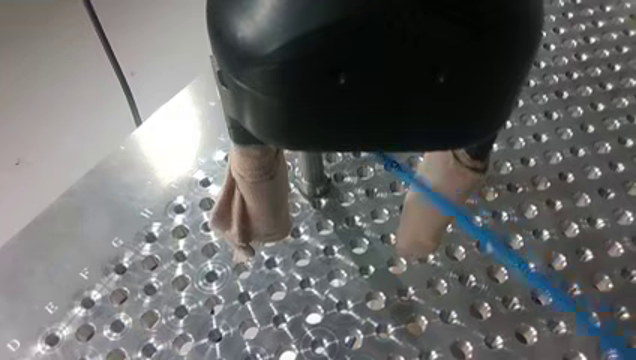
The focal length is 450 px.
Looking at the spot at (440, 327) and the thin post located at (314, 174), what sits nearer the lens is the spot at (440, 327).
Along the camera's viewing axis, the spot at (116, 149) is 0.263 metres out.
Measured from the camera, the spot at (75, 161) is 1.175 metres away.
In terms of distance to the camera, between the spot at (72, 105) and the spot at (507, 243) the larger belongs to the spot at (72, 105).
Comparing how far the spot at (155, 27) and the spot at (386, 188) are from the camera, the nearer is the spot at (386, 188).
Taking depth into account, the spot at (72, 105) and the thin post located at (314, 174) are 1.299 metres apart.
